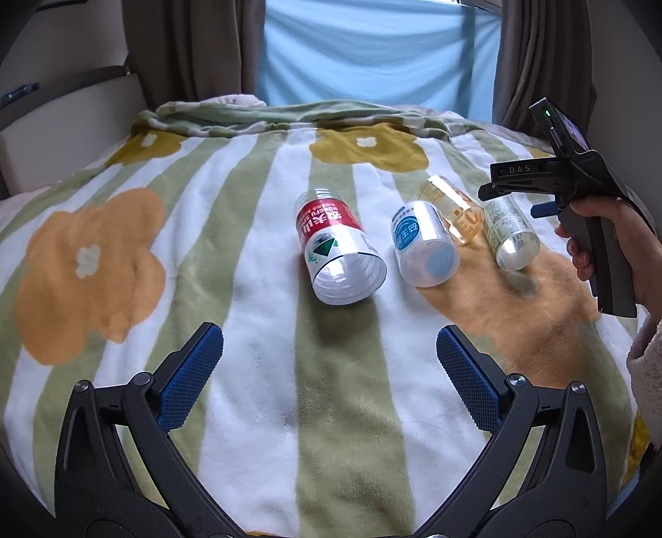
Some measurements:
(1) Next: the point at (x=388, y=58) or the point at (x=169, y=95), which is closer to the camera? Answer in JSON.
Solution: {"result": "point at (x=169, y=95)"}
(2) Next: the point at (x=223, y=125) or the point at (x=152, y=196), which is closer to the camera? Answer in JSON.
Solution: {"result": "point at (x=152, y=196)"}
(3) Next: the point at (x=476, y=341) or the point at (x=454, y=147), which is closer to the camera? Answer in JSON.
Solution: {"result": "point at (x=476, y=341)"}
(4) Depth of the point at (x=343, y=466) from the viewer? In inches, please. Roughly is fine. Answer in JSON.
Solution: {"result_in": 5}
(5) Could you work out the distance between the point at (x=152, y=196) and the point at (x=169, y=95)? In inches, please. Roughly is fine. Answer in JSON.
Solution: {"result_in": 29}
